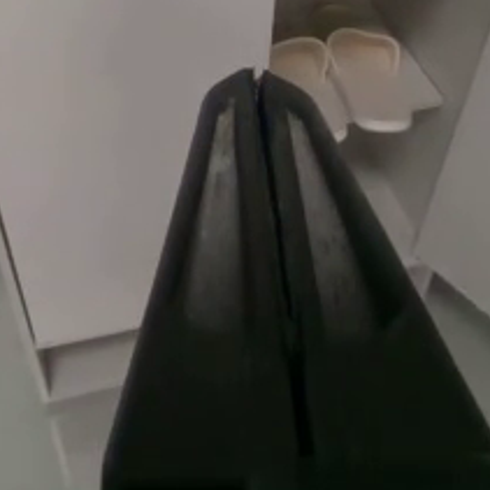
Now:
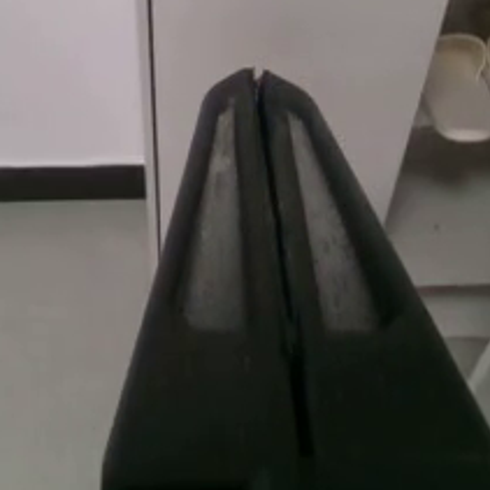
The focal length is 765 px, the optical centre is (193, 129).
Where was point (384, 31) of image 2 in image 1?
[213, 55]
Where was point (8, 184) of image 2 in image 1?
out of view
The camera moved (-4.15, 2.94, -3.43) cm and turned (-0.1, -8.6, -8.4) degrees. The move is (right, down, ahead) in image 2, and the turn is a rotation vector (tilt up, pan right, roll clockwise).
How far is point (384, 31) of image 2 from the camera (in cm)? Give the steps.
Same point in image 1: (213, 55)
Lens distortion: small
With the camera's turn undone = (213, 55) rotated by (0.1, 8.6, 8.4) degrees = (340, 65)
Shift in x = 340 - 384 = -44 px
Pixels from centre = 340 - 193 = 147 px
Depth = (focal length · move right - pixels from centre · move ahead) / shift = (765 · (-4.15) - 147 · (-3.43)) / (-44) = (-3174.75 - (-504.21)) / (-44) = -2670.54 / (-44) = 60.7 cm
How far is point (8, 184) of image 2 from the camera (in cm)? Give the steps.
Same point in image 1: out of view, so can't triangulate
Depth ≈ 107.9 cm
